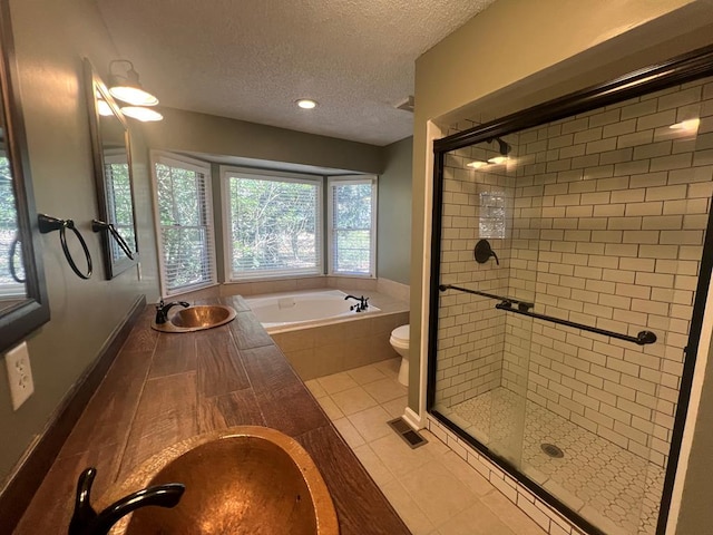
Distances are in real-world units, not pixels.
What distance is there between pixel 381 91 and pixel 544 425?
2756 millimetres

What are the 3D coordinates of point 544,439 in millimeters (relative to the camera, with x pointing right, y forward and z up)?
(1240, 1935, -1137)

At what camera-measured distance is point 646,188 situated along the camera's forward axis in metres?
1.72

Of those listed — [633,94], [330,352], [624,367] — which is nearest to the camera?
[633,94]

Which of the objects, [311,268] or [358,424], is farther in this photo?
[311,268]

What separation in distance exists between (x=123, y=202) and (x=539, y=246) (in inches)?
108

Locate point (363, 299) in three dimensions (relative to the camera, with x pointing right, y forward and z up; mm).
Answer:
(79, 3176, -344)

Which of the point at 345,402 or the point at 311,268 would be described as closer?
the point at 345,402

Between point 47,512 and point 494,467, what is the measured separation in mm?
1910

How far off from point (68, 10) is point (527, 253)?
2.81 meters

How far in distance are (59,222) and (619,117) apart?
2.72 meters

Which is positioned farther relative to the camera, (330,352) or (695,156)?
(330,352)

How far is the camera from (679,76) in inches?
37.7

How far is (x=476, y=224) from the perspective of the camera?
210 centimetres

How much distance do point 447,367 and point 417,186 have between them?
4.28 ft

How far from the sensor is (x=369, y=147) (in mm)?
3670

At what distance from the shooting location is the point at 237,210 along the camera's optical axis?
348cm

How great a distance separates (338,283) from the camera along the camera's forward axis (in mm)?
4168

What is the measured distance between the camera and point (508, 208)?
2277 mm

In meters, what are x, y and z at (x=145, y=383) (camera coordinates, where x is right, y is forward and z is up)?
(-0.75, 1.05, -0.42)

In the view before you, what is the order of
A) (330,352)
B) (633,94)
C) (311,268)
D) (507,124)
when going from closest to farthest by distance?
(633,94) → (507,124) → (330,352) → (311,268)

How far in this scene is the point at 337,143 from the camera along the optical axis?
11.3 ft

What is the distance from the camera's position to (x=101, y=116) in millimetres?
1293
